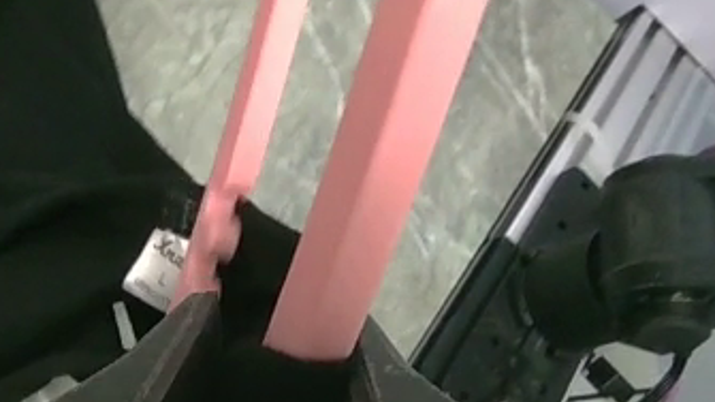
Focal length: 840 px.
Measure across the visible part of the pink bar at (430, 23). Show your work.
Real size ~ 1.1 cm
Edges: (378, 6), (471, 37)
Size in pixels = sqrt((471 - 378)**2 + (37 - 6)**2) = 98 px
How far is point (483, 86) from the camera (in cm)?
55.0
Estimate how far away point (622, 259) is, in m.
0.391
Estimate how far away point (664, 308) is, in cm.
38.1
